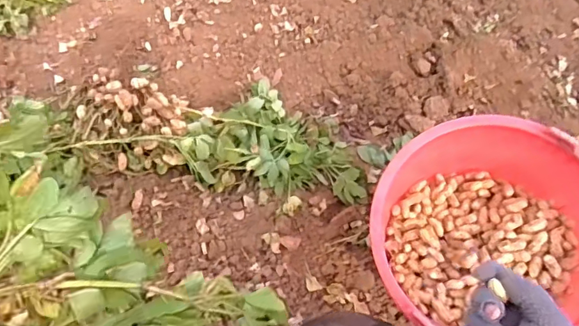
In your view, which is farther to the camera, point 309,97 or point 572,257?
point 309,97

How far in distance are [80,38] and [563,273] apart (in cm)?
111.0

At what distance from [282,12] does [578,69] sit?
2.546 feet

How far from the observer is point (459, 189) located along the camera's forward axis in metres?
0.816

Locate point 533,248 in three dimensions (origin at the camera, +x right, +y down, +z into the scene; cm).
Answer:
(34.6, 12.2, 69.4)

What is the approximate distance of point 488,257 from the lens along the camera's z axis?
0.701 meters

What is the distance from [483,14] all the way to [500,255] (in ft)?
2.836

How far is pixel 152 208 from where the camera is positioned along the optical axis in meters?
0.886

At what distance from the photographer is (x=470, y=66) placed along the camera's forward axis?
1213mm

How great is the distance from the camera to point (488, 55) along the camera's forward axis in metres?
1.240

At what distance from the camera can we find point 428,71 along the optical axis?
1165mm

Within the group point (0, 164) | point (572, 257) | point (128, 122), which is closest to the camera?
point (572, 257)

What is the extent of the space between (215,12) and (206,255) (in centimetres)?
69.1

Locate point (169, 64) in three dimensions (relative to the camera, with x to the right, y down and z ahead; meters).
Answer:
(-0.286, -0.234, 1.123)

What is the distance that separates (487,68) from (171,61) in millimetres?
781

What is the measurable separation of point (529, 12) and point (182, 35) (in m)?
0.984

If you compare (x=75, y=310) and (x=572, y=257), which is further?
(x=572, y=257)

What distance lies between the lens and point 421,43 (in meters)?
1.215

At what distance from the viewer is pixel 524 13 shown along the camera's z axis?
1392 millimetres

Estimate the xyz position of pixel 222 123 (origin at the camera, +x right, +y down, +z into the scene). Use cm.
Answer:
(-13.3, -7.8, 94.0)

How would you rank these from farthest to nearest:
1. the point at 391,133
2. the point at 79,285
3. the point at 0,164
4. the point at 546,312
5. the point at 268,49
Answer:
the point at 268,49
the point at 391,133
the point at 0,164
the point at 546,312
the point at 79,285

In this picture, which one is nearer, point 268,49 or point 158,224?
point 158,224

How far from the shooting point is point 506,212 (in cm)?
74.4
